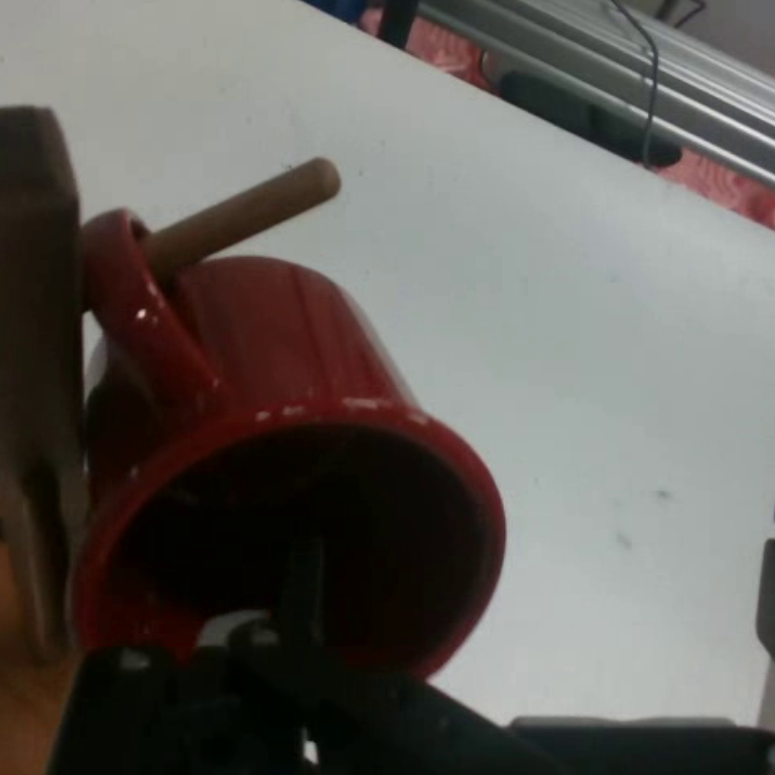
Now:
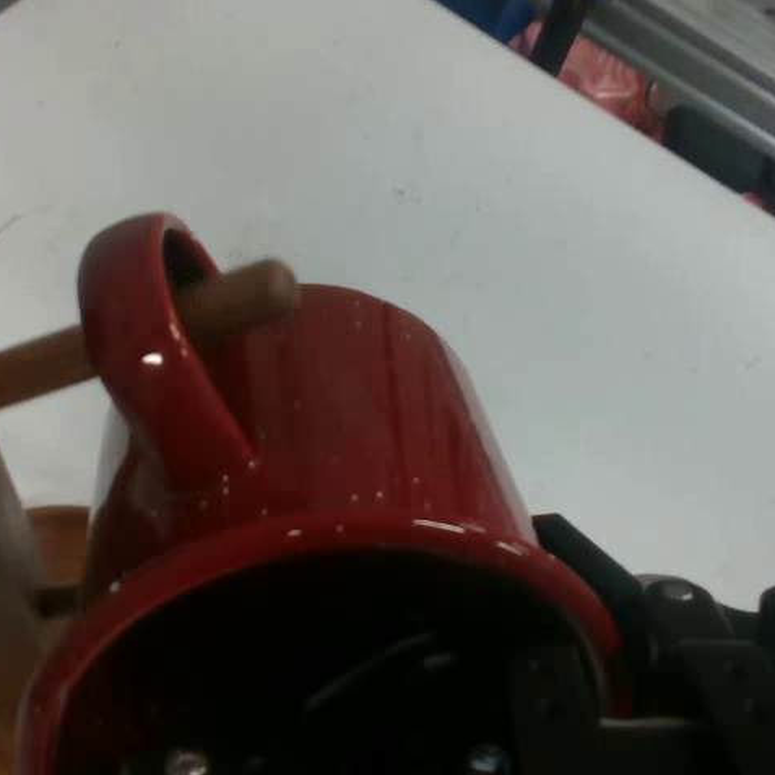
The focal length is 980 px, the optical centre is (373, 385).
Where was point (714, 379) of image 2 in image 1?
[585, 295]
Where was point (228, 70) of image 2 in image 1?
[110, 73]
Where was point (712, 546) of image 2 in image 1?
[606, 433]
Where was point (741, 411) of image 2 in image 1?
[611, 319]
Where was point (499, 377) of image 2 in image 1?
[405, 317]
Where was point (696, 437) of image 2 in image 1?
[578, 346]
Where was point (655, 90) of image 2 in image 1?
[487, 60]
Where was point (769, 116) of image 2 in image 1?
[591, 69]
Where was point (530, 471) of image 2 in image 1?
[446, 393]
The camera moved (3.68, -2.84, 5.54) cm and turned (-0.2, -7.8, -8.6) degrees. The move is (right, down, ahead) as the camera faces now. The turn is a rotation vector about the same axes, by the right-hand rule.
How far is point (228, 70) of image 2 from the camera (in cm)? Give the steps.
Match in image 1: (110, 73)
Lens distortion: small
Corrected for the turn = (110, 73) rotated by (0.2, 7.8, 8.6) degrees = (296, 51)
Shift in x = 296 - 228 = 68 px
Pixels from centre = 296 - 373 = -77 px
Depth = (focal length · move right - pixels from centre · move ahead) / shift = (980 · 3.68 - (-77) · 5.54) / 68 = (3606.4 - (-426.58)) / 68 = 4032.98 / 68 = 59.3 cm
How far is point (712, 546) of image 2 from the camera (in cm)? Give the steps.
Match in image 1: (606, 433)
Lens distortion: small
Corrected for the turn = (606, 433) rotated by (0.2, 7.8, 8.6) degrees = (742, 478)
Shift in y = 478 - 546 = -68 px
Pixels from centre = 478 - 385 = 93 px
Depth = (focal length · move down - pixels from centre · move ahead) / shift = (980 · (-2.84) - 93 · 5.54) / (-68) = (-2783.2 - 515.22) / (-68) = -3298.42 / (-68) = 48.5 cm
